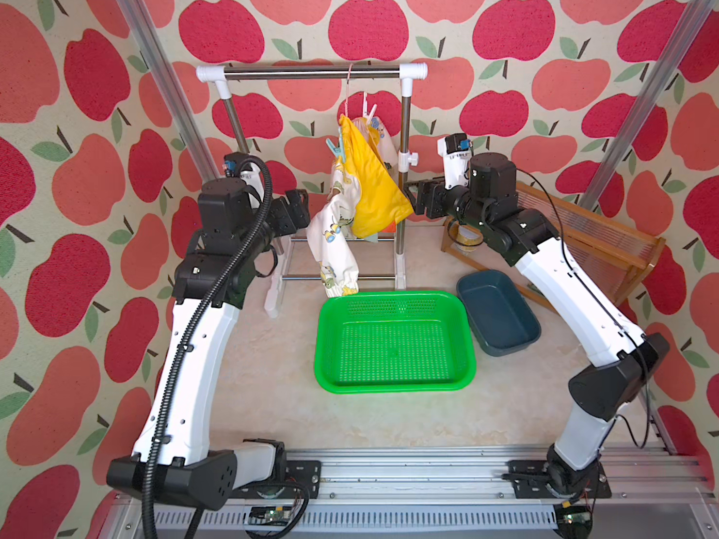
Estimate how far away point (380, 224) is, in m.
0.874
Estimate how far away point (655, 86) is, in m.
0.867
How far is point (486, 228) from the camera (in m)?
0.549
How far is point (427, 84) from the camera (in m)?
0.909
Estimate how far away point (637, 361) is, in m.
0.438
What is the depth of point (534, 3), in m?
0.788
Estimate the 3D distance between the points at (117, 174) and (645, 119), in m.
1.268
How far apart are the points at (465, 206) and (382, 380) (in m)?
0.505
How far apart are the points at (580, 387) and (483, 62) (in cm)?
77.1
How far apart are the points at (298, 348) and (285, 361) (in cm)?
4.7
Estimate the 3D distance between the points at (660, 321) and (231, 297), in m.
0.980
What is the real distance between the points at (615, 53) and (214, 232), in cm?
98.4
